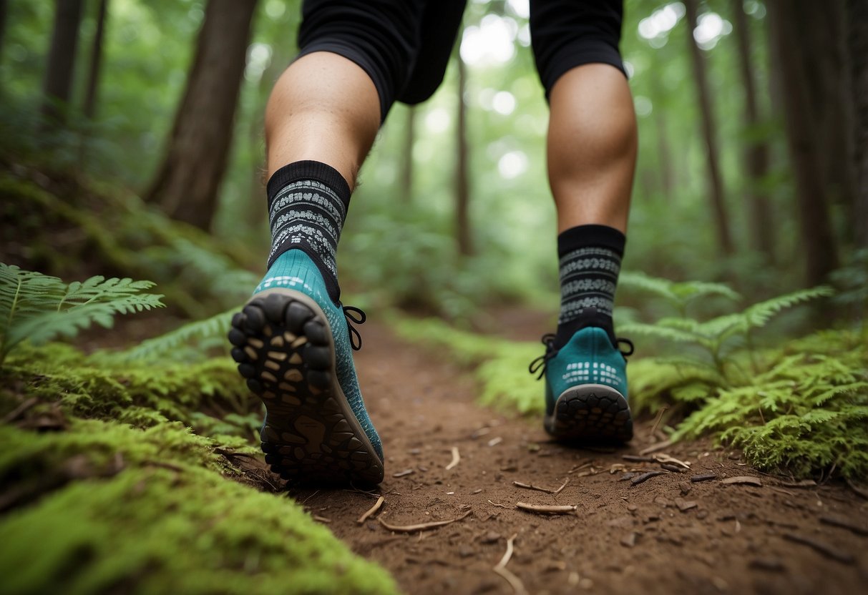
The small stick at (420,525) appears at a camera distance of 52.4 cm.
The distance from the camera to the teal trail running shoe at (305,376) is 47.7 cm.
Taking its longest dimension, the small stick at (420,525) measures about 9.0 cm.
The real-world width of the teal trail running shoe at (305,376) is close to 9.9 cm.
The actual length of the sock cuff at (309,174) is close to 8.2 cm.
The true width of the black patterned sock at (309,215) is 8.6 cm.
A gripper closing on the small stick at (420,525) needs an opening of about 0.8 cm.
